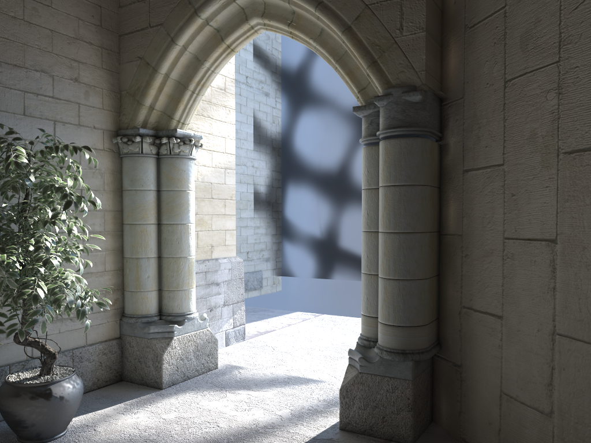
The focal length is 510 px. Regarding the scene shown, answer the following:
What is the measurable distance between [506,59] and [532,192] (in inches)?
24.0

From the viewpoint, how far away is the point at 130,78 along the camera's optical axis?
3458mm

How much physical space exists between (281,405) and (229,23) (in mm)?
2385

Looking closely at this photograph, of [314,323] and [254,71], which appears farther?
[314,323]

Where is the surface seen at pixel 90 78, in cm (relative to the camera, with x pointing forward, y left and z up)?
(331, 133, 108)

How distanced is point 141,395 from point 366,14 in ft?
8.56

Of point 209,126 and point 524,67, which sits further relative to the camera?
point 209,126

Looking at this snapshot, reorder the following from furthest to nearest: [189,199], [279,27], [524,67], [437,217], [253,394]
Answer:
[189,199]
[253,394]
[279,27]
[437,217]
[524,67]

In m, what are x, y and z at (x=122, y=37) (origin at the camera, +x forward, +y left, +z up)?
(3.48, 1.18, 1.42)

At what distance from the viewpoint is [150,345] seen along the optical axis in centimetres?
341

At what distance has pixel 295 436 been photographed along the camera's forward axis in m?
2.63

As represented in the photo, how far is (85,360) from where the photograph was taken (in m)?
3.30

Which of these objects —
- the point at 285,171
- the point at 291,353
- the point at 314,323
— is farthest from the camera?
the point at 314,323

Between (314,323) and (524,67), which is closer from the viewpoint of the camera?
(524,67)

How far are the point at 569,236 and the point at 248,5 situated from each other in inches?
90.8

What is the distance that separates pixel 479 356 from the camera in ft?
7.92

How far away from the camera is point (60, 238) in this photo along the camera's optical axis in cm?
265

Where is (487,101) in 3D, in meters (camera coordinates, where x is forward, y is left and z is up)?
(2.33, -0.88, 0.65)

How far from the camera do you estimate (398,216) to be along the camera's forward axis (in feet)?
8.24

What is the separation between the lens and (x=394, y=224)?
99.3 inches

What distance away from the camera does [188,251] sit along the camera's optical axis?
3576 mm

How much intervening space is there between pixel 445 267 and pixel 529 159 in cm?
79

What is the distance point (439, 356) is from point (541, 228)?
1.02 meters
